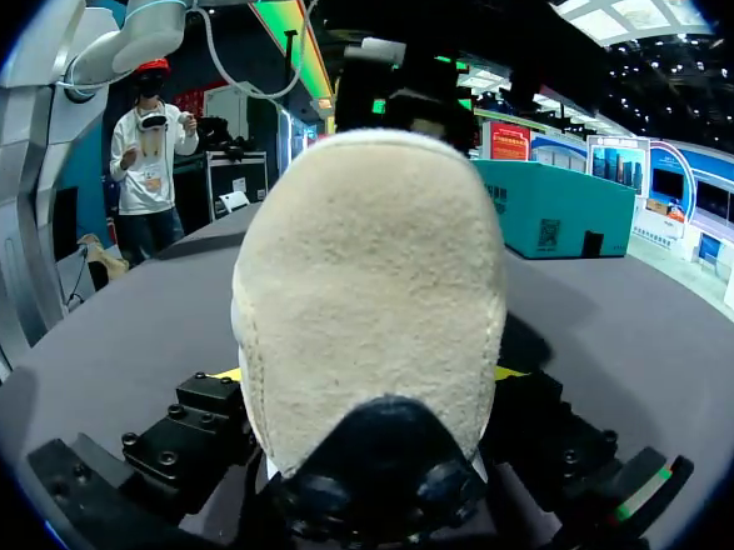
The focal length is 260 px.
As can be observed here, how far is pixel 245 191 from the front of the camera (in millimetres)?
2165

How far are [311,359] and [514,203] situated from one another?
1.334 feet

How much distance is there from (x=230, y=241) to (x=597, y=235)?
63.7cm

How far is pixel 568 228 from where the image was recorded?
0.31m

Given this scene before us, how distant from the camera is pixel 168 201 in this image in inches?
44.29

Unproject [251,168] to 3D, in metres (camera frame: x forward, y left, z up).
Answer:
(2.225, 1.107, 1.016)

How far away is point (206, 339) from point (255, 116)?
215.96 inches

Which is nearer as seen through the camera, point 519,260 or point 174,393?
point 174,393

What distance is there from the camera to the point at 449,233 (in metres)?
0.05

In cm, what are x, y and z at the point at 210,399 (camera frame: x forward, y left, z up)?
(6.5, 4.8, -3.9)

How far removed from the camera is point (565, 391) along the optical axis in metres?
0.12

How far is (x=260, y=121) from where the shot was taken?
170.64 inches

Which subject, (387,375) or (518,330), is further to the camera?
(518,330)

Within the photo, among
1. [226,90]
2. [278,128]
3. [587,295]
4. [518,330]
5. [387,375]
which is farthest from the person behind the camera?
[278,128]

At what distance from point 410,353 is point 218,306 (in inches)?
8.99

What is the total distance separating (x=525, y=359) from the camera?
15.5cm

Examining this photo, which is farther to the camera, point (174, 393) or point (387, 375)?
point (174, 393)

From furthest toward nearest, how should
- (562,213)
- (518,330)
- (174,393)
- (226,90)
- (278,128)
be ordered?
1. (278,128)
2. (226,90)
3. (562,213)
4. (518,330)
5. (174,393)

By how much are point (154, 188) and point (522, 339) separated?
156.7 cm

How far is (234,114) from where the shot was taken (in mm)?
3823

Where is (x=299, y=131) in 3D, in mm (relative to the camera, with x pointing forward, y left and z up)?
(5526, 1624, 3403)

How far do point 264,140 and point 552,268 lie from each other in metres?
5.49

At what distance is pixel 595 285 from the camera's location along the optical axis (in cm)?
24.5
